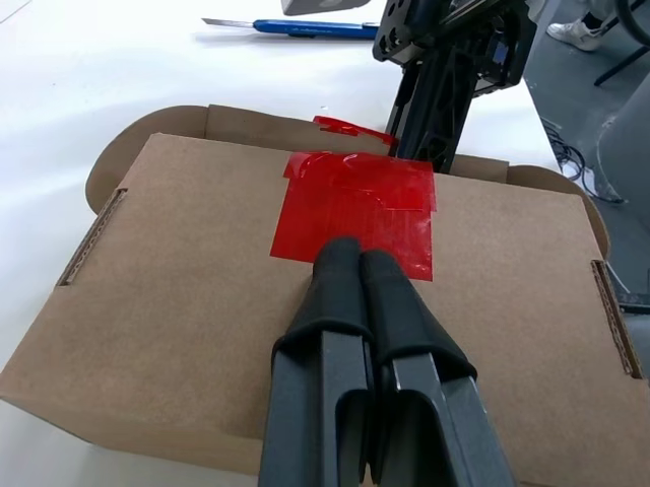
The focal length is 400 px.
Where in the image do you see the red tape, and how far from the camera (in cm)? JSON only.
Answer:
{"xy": [358, 207], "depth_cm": 12.2}

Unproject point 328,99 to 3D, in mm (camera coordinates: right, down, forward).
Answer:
(3, -95, 260)

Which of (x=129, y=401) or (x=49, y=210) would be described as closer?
(x=129, y=401)

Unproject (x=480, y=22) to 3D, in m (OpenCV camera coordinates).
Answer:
(0.061, -0.087, 0.153)

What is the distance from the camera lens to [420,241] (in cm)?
11.6

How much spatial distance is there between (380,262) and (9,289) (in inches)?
6.53

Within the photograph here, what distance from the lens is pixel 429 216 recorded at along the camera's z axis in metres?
0.122

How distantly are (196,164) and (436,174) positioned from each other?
7.8cm

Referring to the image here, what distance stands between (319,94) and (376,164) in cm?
15.1

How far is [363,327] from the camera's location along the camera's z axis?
66 mm

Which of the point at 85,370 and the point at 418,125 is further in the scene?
the point at 418,125

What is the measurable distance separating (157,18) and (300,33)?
0.396 feet

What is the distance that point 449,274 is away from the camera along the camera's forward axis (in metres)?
0.109

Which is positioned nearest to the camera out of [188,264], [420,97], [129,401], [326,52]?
[129,401]

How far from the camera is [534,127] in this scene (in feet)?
0.904

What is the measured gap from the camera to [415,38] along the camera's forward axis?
0.537ft

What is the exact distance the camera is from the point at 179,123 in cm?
16.9

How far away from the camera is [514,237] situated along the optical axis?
119mm
